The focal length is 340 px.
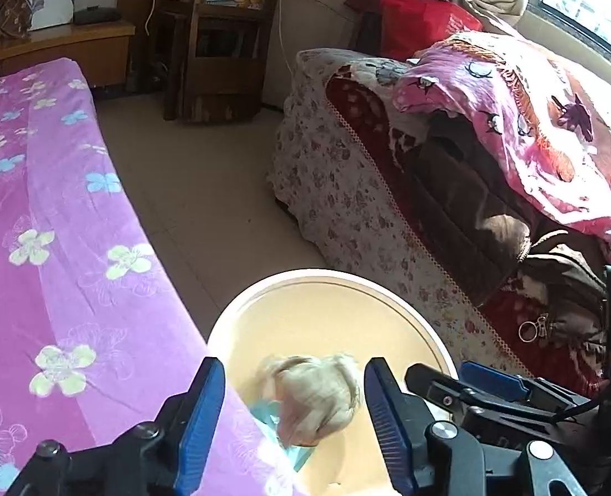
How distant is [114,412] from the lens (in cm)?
14.2

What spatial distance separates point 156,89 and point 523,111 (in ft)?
5.09

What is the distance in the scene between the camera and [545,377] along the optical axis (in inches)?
16.68

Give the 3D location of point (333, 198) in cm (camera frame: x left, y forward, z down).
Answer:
(-6.6, 79.9, -11.7)

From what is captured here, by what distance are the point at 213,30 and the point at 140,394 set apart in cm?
145.1

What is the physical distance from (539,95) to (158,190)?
1021 millimetres

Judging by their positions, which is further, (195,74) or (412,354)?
(195,74)

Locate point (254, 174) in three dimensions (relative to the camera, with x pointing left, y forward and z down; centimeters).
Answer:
(17.2, 113.8, -25.3)

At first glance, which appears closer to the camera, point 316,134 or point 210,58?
point 316,134

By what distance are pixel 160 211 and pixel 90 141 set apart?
0.61 meters

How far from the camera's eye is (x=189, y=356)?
0.18 metres

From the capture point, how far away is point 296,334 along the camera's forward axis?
42.2cm

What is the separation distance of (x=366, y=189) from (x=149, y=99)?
1253mm

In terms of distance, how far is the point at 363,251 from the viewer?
2.478ft

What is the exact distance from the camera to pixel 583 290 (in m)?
0.41

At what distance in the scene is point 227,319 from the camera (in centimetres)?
29.9

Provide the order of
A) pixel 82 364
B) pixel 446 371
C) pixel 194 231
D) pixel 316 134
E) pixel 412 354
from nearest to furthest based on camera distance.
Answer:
pixel 82 364 → pixel 446 371 → pixel 412 354 → pixel 316 134 → pixel 194 231

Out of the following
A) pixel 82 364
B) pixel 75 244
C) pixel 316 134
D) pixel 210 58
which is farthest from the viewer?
pixel 210 58

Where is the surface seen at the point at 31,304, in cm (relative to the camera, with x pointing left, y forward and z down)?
(17.4, 16.4, 3.2)

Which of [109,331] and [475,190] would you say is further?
[475,190]

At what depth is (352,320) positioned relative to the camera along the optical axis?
0.41 metres

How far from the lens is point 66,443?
0.390ft

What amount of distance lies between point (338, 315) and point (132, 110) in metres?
1.36
